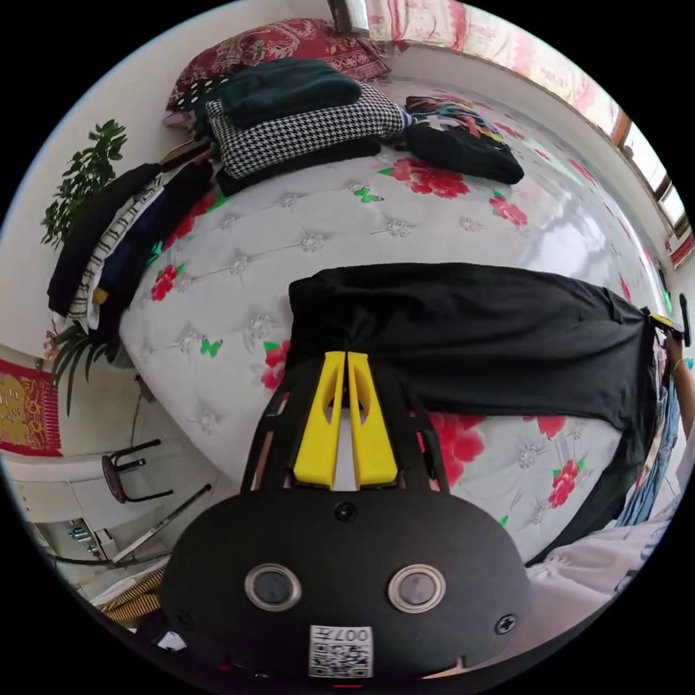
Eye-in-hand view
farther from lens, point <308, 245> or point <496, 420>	point <308, 245>
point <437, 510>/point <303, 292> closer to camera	point <437, 510>
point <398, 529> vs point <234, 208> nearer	point <398, 529>
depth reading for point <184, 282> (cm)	24.1
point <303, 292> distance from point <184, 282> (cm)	21.2
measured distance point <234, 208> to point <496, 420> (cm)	47.8
